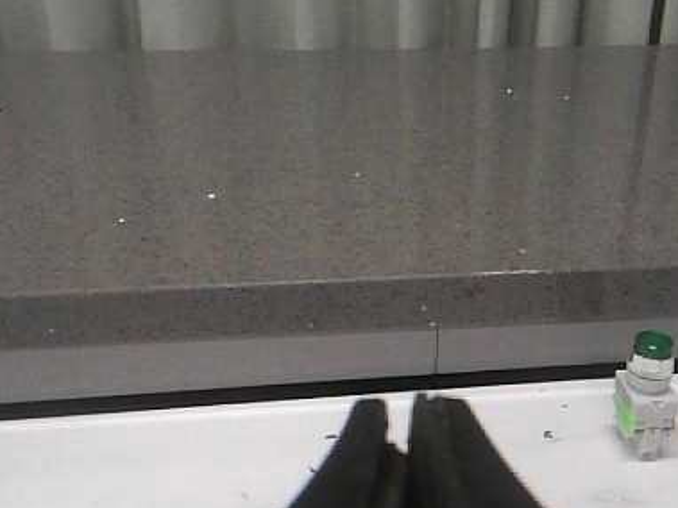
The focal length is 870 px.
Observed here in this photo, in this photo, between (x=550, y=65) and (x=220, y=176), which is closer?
(x=220, y=176)

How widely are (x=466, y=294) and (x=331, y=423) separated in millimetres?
127

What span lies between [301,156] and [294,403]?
258 millimetres

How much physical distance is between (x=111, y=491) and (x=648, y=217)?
16.83 inches

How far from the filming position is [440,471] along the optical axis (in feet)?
0.31

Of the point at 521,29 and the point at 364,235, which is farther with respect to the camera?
the point at 521,29

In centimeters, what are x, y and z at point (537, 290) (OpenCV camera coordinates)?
(13.6, 2.5, 59.3)

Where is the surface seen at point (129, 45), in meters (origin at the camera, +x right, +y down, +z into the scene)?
(-0.271, -0.272, 1.182)

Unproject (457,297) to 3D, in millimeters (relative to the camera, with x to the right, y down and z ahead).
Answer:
(81, 30, 594)

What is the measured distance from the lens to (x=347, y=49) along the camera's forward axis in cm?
117.0

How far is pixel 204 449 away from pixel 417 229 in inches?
8.56

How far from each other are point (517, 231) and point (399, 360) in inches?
5.13

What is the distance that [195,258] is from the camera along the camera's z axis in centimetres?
61.9

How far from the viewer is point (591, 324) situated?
61.6 centimetres

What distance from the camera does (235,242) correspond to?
64.1 centimetres

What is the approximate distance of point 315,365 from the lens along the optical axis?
62.3 centimetres

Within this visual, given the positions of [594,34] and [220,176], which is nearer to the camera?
[220,176]

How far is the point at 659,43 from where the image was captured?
1181 millimetres

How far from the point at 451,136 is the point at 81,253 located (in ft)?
1.22

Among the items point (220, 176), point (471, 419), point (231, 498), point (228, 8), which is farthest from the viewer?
point (228, 8)

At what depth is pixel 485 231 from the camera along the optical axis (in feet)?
2.12

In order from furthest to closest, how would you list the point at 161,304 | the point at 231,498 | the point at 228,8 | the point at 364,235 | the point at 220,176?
1. the point at 228,8
2. the point at 220,176
3. the point at 364,235
4. the point at 161,304
5. the point at 231,498

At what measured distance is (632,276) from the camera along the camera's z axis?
0.59 meters
